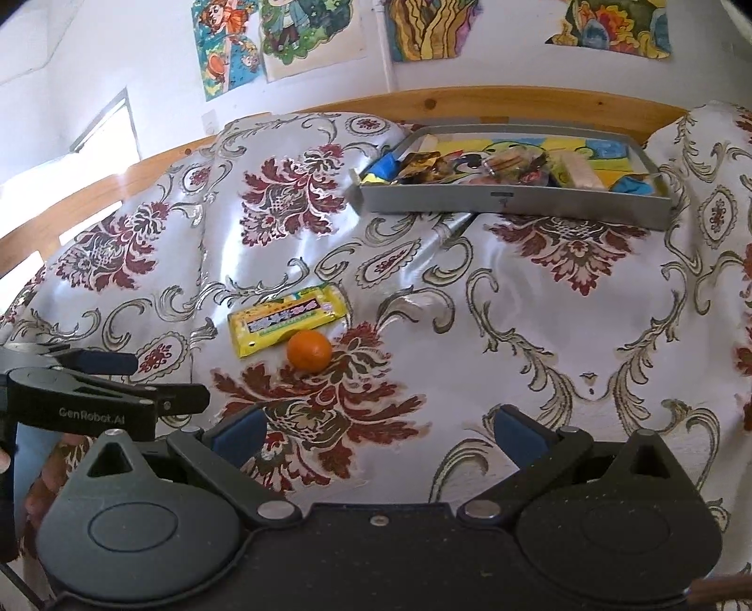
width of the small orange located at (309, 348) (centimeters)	4
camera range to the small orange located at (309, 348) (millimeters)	280
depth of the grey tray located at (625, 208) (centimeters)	27
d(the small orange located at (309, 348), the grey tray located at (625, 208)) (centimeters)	32
